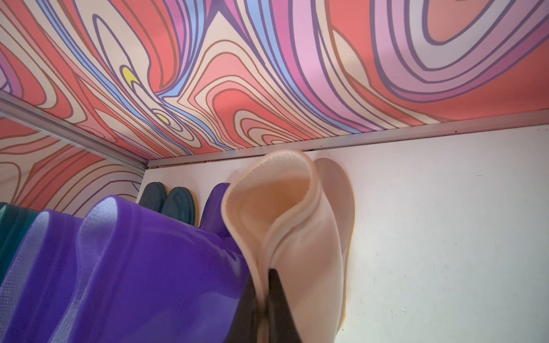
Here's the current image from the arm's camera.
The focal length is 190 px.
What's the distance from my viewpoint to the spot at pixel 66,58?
It's 30.8 centimetres away.
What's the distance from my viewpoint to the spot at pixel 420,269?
It's 25.9 centimetres away.
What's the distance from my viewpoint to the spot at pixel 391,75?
It's 26.8 centimetres away.
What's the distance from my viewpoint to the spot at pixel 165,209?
It's 43.3 centimetres away.
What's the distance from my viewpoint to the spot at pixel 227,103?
It's 35.8 centimetres away.
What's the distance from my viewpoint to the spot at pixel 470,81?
It's 26.0 centimetres away.
